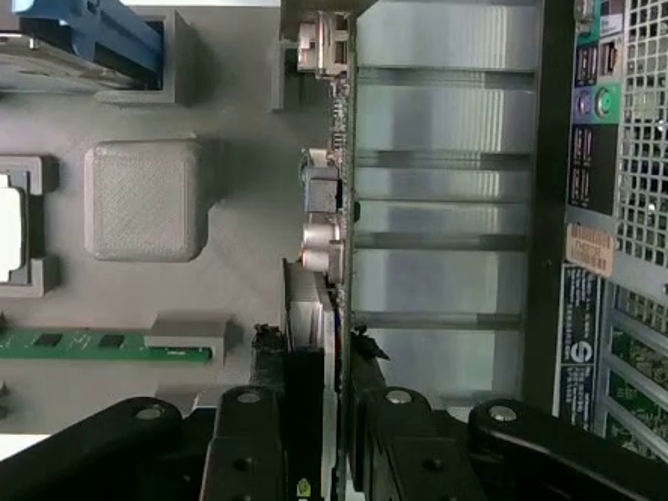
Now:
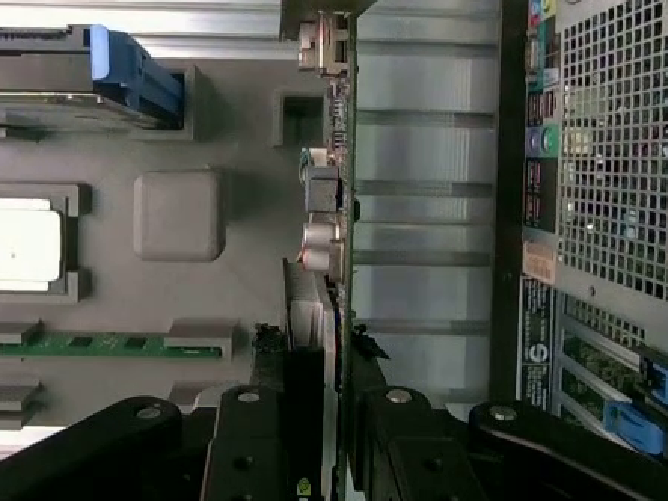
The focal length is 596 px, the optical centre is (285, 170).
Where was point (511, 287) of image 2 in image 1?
[551, 276]
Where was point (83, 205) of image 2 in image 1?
[48, 181]
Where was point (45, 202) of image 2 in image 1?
[3, 178]
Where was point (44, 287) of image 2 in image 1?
[4, 277]
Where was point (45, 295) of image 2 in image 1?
[5, 286]
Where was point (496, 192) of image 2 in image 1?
[536, 165]
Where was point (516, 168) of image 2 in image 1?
[560, 137]
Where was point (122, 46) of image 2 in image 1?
out of view
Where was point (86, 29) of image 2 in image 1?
out of view
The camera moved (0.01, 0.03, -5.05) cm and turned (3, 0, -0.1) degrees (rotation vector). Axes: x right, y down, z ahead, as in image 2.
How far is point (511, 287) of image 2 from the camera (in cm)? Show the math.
Same point in image 1: (551, 276)
Lens distortion: small
With the camera's turn undone = (551, 276) rotated by (-3, 0, 0.1) degrees = (554, 309)
Disparity in x = 554 - 511 = 43 px
Pixels from centre = 554 - 285 = 269 px
Depth = (focal length * move right - pixels from centre * move ahead) / disparity = (596 * 0.01 - 269 * (-5.05)) / 43 = (5.96 - (-1358.45)) / 43 = 1364.41 / 43 = 31.7 cm
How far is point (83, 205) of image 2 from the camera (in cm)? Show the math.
Same point in image 1: (48, 181)
Lens distortion: small
With the camera's turn undone = (48, 181) rotated by (-3, 0, 0.1) degrees = (47, 212)
Disparity in x = 47 - 83 = -36 px
Pixels from centre = 47 - 285 = -238 px
Depth = (focal length * move right - pixels from centre * move ahead) / disparity = (596 * 0.01 - (-238) * (-5.05)) / (-36) = (5.96 - 1201.9) / (-36) = -1195.94 / (-36) = 33.2 cm
